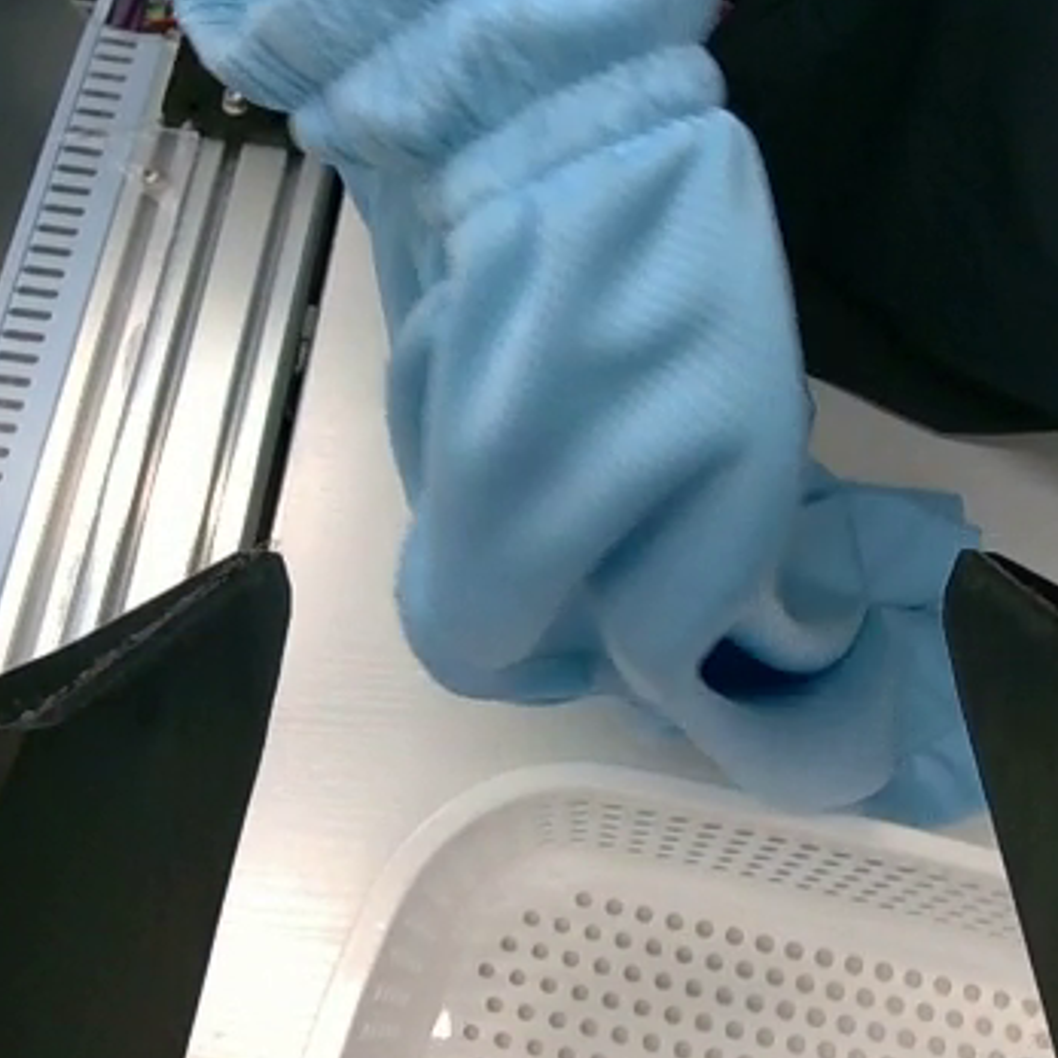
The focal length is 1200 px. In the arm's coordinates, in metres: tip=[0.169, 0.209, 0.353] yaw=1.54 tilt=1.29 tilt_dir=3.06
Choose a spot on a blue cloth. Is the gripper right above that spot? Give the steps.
Blue cloth: at (629, 529)
Where the gripper would land: (554, 699)
Gap right in the image ≈ 0.004 m
Gap up in the image ≈ 0.010 m
Image right, in the arm's axes = (cos(yaw), sin(yaw)) = (cos(1.54), sin(1.54)) = (0.031, 1.000)
Image up, in the arm's axes = (-sin(yaw), cos(yaw)) = (-1.000, 0.031)
Move = gap right * image right + gap up * image up = 0.004 * (0.031, 1.000) + 0.010 * (-1.000, 0.031) = (-0.010, 0.004) m
Goal = tip + move = (0.169, 0.209) + (-0.010, 0.004) = (0.159, 0.213) m
Distance to move = sqrt((-0.010)^2 + 0.004^2) = 0.011 m
Lined up (within 0.02 m)? 0.011 < 0.02, so yes
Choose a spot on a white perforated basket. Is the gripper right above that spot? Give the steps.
White perforated basket: at (602, 955)
Where the gripper would land: (554, 699)
Gap right in the image ≈ 0.044 m
Gap up in the image ≈ -0.043 m
Image right, in the arm's axes = (cos(yaw), sin(yaw)) = (cos(1.54), sin(1.54)) = (0.031, 1.000)
Image up, in the arm's axes = (-sin(yaw), cos(yaw)) = (-1.000, 0.031)
Move = gap right * image right + gap up * image up = 0.044 * (0.031, 1.000) + (-0.043) * (-1.000, 0.031) = (0.044, 0.043) m
Goal = tip + move = (0.169, 0.209) + (0.044, 0.043) = (0.213, 0.252) m
Distance to move = sqrt(0.044^2 + 0.043^2) = 0.062 m
Lined up (within 0.02 m)? 0.062 >= 0.02, so no
